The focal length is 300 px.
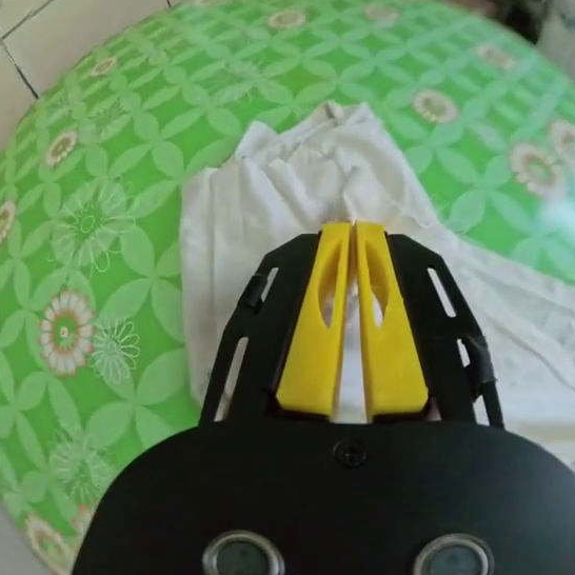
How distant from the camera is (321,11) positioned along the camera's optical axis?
403 millimetres

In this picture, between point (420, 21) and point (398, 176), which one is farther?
point (420, 21)

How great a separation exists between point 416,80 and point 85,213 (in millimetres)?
482

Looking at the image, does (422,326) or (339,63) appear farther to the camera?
(339,63)

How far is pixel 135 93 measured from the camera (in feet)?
1.218

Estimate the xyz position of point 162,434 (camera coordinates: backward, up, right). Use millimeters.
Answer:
(-242, -133, -113)

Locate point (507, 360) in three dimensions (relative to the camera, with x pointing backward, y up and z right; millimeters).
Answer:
(-222, -77, 195)

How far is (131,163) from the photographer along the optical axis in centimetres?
32.6

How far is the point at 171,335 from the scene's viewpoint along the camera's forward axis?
26.5 cm

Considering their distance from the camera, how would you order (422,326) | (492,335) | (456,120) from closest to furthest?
(422,326) < (492,335) < (456,120)

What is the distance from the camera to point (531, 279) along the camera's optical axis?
0.776 ft

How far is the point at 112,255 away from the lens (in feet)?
0.964

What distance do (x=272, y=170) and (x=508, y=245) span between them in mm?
257

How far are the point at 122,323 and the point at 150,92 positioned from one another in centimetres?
34.3

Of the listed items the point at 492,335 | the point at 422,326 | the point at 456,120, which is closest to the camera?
the point at 422,326

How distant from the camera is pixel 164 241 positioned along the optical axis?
0.956 feet

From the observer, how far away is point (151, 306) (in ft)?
0.899

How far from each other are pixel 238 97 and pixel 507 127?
1.249 ft

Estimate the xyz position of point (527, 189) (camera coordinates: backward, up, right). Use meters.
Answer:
(-0.265, 0.107, 0.287)

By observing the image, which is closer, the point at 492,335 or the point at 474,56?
the point at 492,335

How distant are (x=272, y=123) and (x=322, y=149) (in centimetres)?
9.2

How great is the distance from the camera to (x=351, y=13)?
396 millimetres

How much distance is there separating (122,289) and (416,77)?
0.470m
